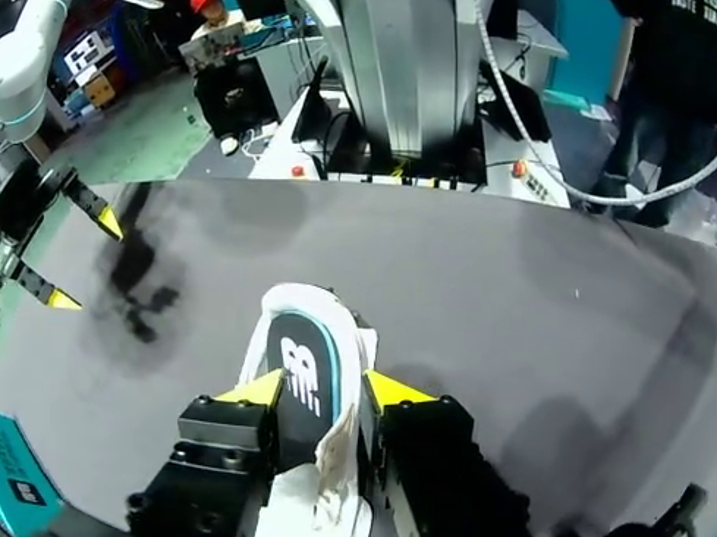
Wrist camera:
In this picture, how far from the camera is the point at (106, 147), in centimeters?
241.9 cm
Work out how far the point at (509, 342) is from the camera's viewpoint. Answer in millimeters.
272 mm
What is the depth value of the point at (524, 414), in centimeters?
23.4 cm
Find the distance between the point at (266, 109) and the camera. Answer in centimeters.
167.7 cm
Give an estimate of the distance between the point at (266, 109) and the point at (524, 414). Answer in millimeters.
1960 mm
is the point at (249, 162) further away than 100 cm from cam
Yes
